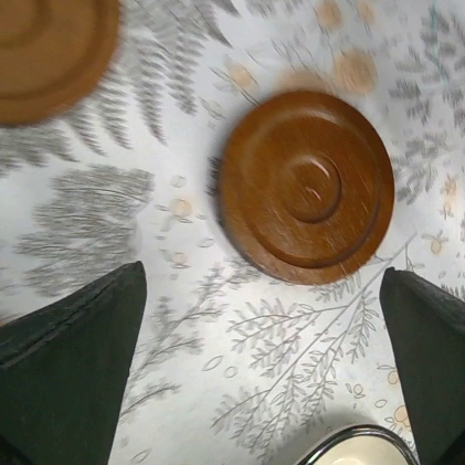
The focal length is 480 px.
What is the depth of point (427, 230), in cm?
31.2
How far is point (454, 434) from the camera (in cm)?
9.6
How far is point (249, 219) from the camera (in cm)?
25.3
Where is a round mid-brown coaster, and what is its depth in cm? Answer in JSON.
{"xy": [306, 171], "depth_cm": 26.9}
